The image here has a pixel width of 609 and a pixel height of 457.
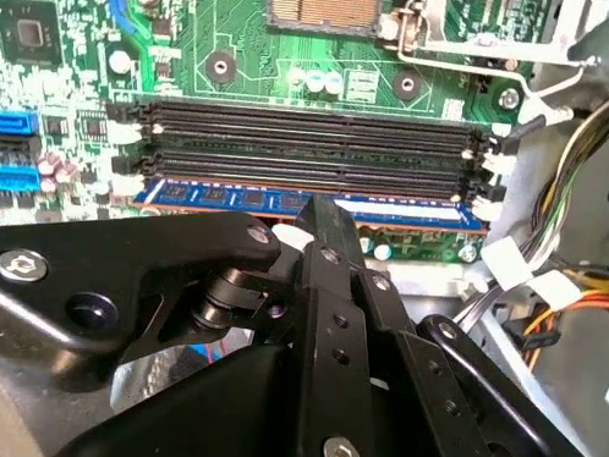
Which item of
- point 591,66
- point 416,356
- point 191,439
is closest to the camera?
point 191,439

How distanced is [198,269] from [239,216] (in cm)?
2.3

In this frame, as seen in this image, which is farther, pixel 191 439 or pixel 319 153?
pixel 319 153

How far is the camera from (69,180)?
0.20 metres

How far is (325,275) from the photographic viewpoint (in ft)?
0.37

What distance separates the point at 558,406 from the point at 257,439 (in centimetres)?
22.9

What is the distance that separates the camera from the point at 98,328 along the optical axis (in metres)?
0.07

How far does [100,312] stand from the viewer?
0.230 ft

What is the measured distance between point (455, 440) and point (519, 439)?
27 millimetres

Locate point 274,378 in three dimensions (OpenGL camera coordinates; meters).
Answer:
(-0.005, -0.025, -0.081)

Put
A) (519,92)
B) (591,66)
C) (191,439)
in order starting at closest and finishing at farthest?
(191,439) → (591,66) → (519,92)

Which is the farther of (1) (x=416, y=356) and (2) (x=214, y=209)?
(2) (x=214, y=209)

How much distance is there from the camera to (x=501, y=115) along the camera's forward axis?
20.3 cm

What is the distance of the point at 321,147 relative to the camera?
20.2cm

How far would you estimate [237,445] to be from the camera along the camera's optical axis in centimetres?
6.5

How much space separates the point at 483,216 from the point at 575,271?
0.187ft

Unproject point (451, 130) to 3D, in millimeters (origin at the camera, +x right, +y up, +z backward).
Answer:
(61, 40, -200)

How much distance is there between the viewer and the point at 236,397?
7.3 cm

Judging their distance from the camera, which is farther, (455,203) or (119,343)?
(455,203)

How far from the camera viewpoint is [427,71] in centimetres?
19.5

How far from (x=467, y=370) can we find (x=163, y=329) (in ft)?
0.22

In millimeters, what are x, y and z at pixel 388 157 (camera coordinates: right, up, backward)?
(36, 30, -208)

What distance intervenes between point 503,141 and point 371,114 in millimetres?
53
